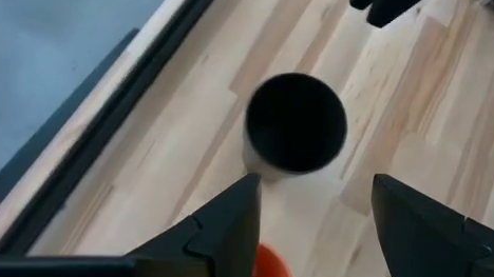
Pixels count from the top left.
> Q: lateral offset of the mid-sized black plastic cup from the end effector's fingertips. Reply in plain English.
To be in line with the mid-sized black plastic cup, the fingertips should slide 0.8 centimetres to the left.
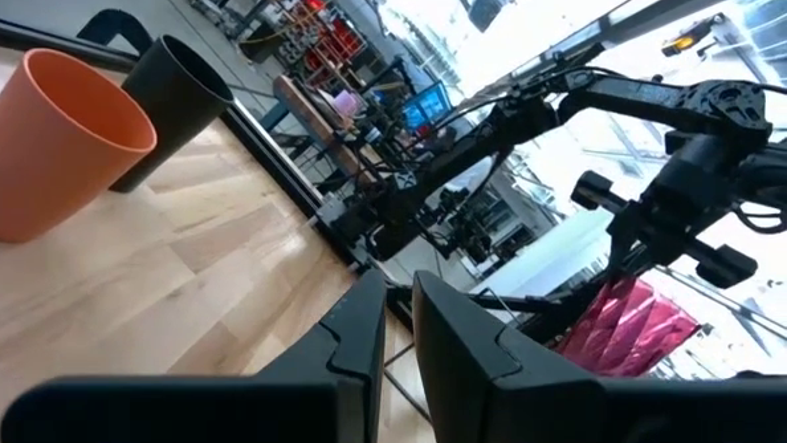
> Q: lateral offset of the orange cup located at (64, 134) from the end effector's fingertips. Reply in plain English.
To be in line with the orange cup located at (64, 134), the fingertips should slide 16.6 centimetres to the left.
